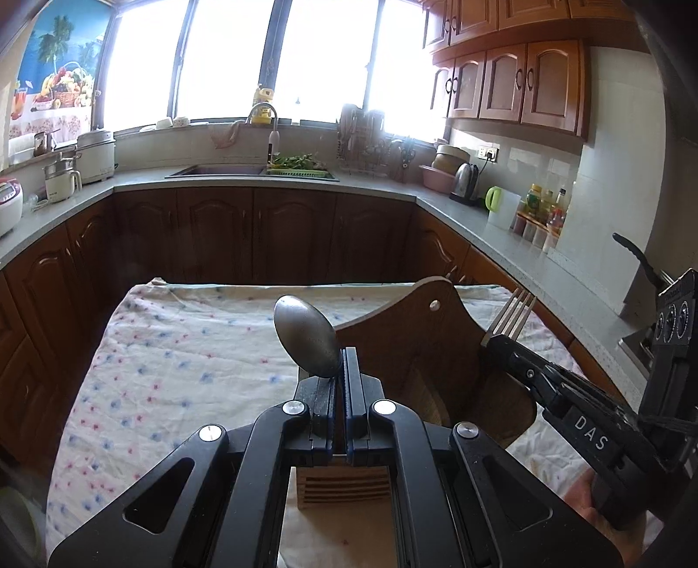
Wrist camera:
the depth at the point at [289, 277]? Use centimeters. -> About 126.0 centimeters from the camera.
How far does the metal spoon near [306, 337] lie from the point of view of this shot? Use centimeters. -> Estimated at 9.7 centimeters.
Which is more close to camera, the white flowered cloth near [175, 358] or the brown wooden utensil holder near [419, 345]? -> The closer one is the brown wooden utensil holder.
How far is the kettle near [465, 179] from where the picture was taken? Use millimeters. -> Looks like 1184 millimeters.
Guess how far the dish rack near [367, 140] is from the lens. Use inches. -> I'd say 51.0 inches.
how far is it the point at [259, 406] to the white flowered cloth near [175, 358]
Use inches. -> Straight line: 4.9 inches.
